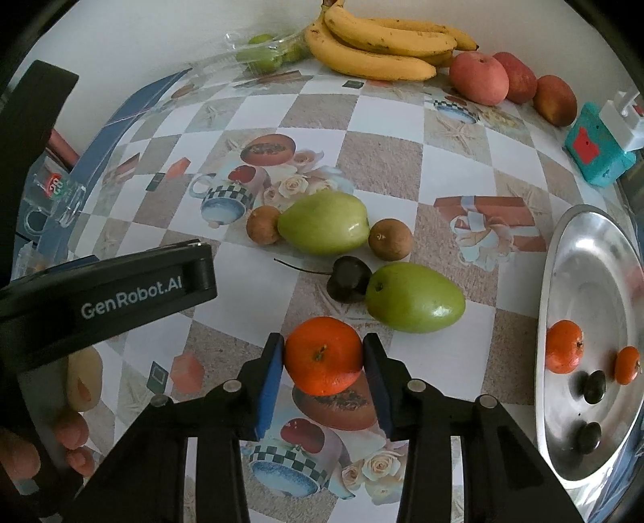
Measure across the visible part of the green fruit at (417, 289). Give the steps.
Actual size ≈ 3.4 cm
Edges: (409, 332), (422, 265)
Size in pixels = √((422 − 409)² + (332 − 265)²) = 68 px
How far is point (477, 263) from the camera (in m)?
0.142
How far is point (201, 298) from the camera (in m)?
0.078
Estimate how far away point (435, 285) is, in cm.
11.3
